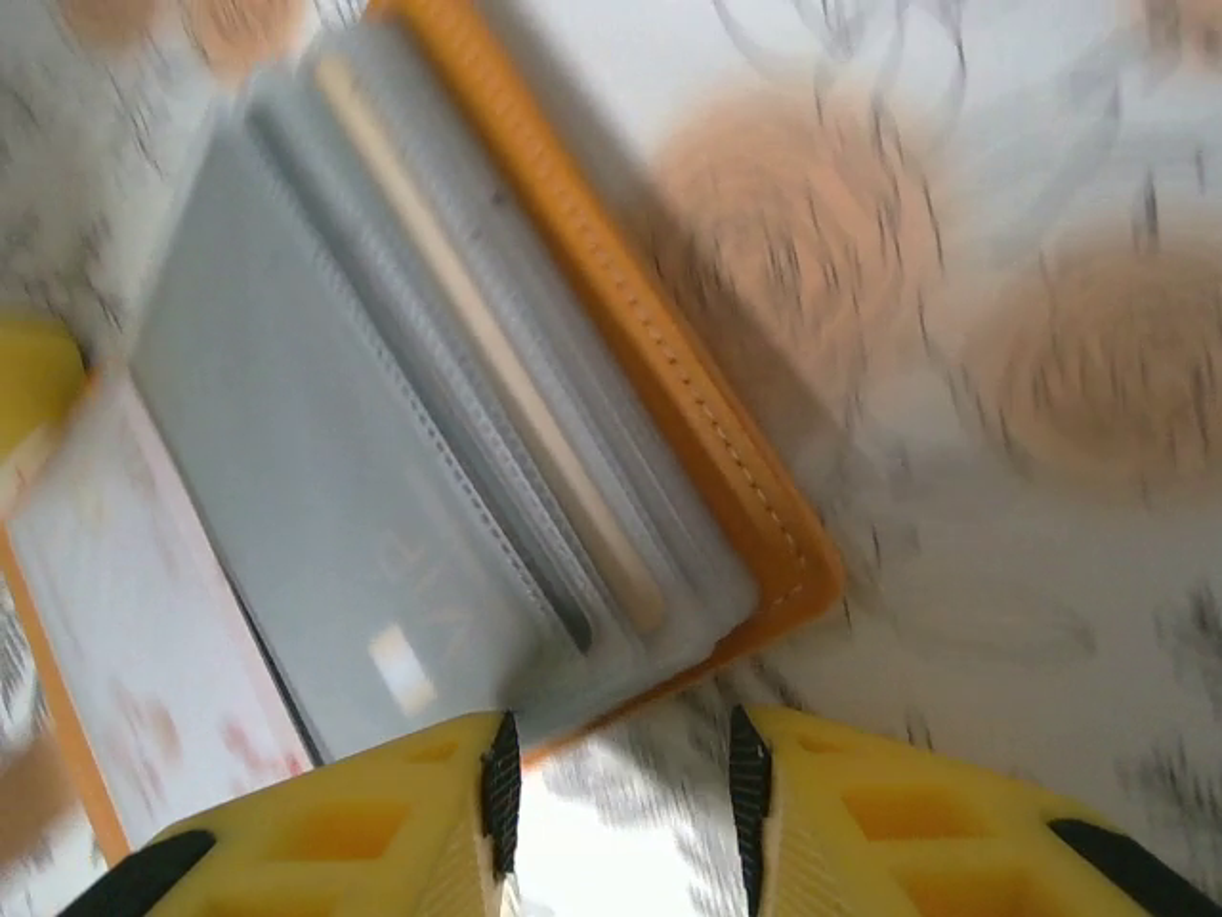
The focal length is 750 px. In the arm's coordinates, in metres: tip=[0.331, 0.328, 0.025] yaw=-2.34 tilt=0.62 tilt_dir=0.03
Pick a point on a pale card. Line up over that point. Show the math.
Pale card: pixel (134, 612)
Where the gripper would land: (658, 715)
Offset right in the image: about -0.106 m
Offset up in the image: about 0.006 m
Image right, in the arm's axes = (cos(yaw), sin(yaw)) = (cos(-2.34), sin(-2.34)) = (-0.696, -0.718)
Image up, in the arm's axes = (-sin(yaw), cos(yaw)) = (0.718, -0.696)
Move = offset right * image right + offset up * image up = -0.106 * (-0.696, -0.718) + 0.006 * (0.718, -0.696) = (0.078, 0.072) m
New position = tip + move = (0.331, 0.328) + (0.078, 0.072) = (0.409, 0.400) m
Distance to move = sqrt(0.078^2 + 0.072^2) = 0.106 m
Lined up before moving (within 0.02 m)? 0.106 >= 0.02, so no
